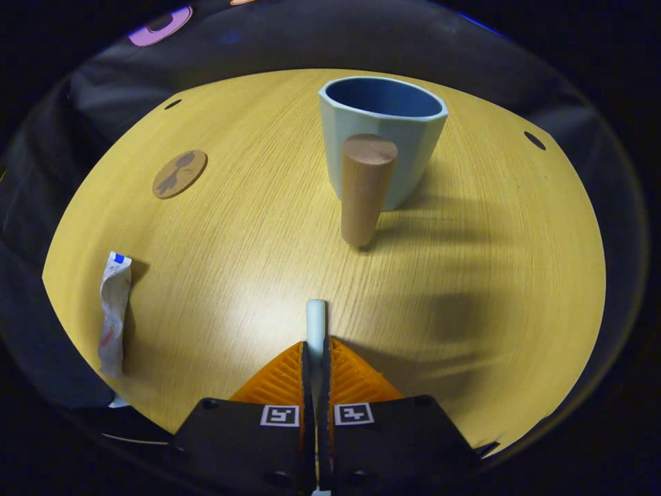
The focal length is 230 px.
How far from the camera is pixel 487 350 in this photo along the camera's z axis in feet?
0.425

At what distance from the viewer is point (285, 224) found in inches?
7.08

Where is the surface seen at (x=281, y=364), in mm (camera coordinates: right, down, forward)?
(-27, 75, 107)

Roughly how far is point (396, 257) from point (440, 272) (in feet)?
0.127

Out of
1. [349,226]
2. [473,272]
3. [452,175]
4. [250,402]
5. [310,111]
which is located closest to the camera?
[250,402]

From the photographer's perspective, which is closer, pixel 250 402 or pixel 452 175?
pixel 250 402

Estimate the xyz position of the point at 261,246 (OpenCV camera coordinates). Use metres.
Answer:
(-0.056, -0.002, 0.173)

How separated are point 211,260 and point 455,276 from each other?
0.205m

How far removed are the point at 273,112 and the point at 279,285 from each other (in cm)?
27.3

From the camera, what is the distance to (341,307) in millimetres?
152

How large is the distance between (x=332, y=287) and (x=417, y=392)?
11.7 cm

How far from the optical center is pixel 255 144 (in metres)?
0.225

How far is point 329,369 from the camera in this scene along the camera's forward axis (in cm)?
10.4

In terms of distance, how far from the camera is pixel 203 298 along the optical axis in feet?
0.517

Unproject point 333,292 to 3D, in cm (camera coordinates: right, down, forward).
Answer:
(0.2, 3.6, 15.7)

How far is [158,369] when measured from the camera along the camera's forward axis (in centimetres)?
13.0

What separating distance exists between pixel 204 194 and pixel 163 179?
9.0 cm

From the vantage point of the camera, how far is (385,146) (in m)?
0.080

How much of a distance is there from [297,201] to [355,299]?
106mm

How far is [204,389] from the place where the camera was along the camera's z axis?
0.126 metres

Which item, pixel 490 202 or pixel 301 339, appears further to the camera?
pixel 490 202

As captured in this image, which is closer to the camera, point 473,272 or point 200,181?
point 473,272

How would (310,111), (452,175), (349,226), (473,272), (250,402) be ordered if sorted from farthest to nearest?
(310,111), (452,175), (473,272), (349,226), (250,402)
